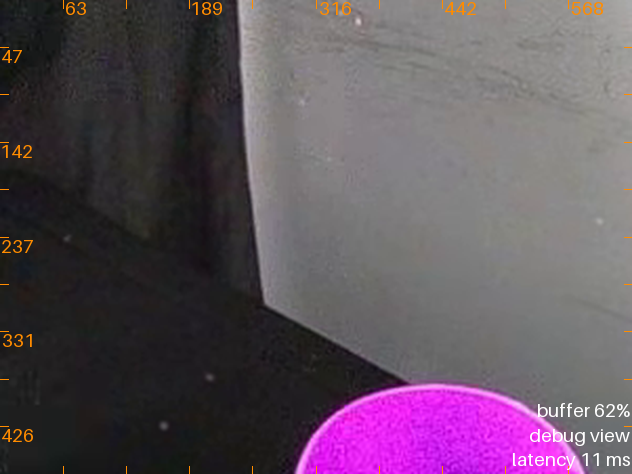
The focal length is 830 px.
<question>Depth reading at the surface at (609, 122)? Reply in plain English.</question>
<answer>Roughly 29.0 in.</answer>
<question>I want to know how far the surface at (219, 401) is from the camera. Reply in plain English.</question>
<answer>Approximately 22.6 in.</answer>
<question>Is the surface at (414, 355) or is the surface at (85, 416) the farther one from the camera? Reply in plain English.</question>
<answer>It's the surface at (414, 355).</answer>
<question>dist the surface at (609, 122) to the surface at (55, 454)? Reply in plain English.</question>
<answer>Best guess: 21.0 in.</answer>
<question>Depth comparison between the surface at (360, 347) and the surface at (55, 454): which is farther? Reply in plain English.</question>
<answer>Probably the surface at (360, 347).</answer>
